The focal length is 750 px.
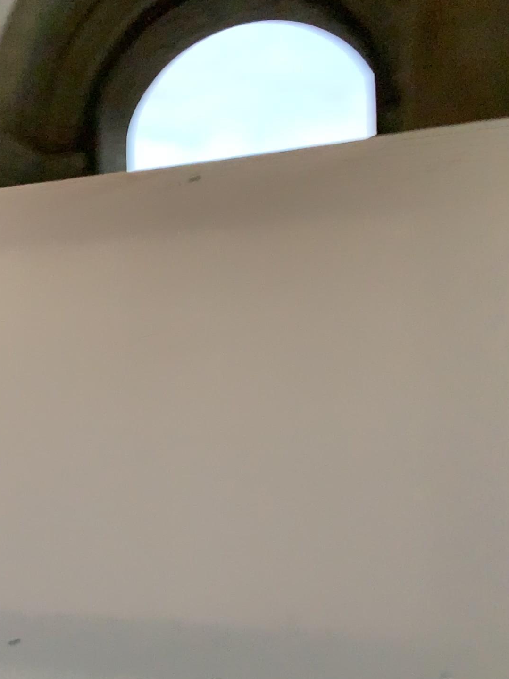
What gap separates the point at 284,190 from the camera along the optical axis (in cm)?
156

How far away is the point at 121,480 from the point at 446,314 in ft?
2.56

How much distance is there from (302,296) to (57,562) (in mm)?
822

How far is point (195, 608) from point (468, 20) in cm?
138

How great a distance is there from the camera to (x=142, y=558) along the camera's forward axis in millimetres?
1625

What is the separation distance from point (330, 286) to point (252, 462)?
0.40 meters

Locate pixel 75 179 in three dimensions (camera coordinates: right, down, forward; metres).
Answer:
(-0.41, -0.37, 1.73)

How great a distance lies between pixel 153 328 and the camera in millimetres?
1640

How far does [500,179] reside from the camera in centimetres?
143

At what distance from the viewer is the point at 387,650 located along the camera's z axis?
57.1 inches

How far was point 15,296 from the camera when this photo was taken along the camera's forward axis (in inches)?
69.2

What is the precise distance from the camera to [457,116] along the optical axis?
1.65 meters

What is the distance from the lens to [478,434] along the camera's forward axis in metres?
1.41

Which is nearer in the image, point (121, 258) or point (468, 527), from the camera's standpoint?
point (468, 527)

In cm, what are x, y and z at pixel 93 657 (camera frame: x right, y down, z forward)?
(-36, 71, 165)

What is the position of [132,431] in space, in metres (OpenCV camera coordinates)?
(-0.27, 0.20, 1.64)

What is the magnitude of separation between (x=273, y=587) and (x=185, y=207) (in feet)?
2.69

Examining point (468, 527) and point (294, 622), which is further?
point (294, 622)

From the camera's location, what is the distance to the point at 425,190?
4.82 feet

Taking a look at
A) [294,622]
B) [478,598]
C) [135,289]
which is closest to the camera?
[478,598]

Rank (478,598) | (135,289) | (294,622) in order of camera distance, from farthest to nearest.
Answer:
(135,289) → (294,622) → (478,598)

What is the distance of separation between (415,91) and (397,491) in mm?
931

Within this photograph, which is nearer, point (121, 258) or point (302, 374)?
point (302, 374)
